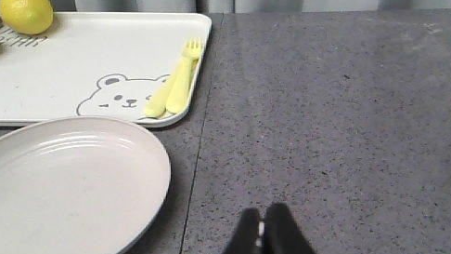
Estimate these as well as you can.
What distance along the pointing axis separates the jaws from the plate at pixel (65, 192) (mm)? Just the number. 269
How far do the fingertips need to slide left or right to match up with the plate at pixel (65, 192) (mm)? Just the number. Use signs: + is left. 184
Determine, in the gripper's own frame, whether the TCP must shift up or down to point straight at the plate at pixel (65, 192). down
